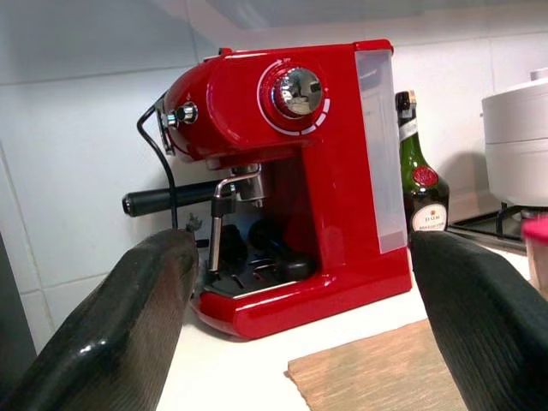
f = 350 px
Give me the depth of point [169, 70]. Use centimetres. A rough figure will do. around 50 centimeters
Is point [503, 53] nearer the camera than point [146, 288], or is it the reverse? point [146, 288]
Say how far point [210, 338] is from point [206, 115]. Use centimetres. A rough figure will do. around 22 centimeters
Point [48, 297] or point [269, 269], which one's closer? point [269, 269]
